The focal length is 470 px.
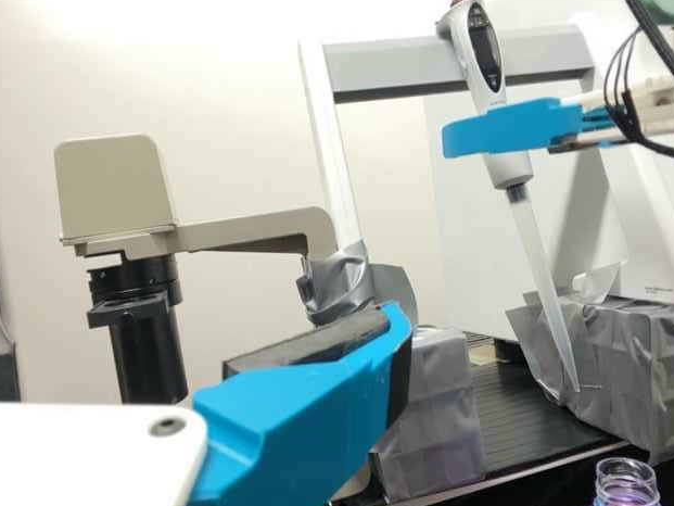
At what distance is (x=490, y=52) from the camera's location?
13.68 inches

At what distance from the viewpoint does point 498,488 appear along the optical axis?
1.289 feet

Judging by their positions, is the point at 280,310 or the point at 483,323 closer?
the point at 483,323

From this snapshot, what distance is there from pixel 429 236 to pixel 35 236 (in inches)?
32.89

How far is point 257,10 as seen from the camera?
1.001 metres

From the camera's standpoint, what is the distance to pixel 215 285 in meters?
1.053

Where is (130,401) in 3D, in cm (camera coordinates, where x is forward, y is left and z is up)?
(34.1, 14.7, -10.6)

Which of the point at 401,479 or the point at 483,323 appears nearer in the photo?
the point at 401,479

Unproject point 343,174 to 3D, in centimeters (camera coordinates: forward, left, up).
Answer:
(37.3, -0.5, 6.2)

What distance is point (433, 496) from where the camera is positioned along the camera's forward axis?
1.221 feet

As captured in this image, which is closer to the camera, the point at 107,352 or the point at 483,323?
the point at 483,323

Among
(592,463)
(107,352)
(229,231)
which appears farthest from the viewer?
(107,352)

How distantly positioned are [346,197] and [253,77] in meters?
0.731

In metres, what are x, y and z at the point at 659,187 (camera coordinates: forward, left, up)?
(0.408, -0.276, 0.056)

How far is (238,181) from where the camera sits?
991 mm

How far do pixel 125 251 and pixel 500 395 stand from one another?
0.442m

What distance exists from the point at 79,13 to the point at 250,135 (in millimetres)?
400

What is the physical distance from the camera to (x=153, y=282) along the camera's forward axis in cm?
33.2

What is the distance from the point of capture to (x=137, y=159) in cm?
32.6

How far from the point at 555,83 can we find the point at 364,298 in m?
0.344

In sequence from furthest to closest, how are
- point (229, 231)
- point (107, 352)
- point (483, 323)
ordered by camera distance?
point (107, 352) → point (483, 323) → point (229, 231)

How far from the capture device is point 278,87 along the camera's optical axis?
3.303 ft

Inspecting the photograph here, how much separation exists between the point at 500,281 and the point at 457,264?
88mm
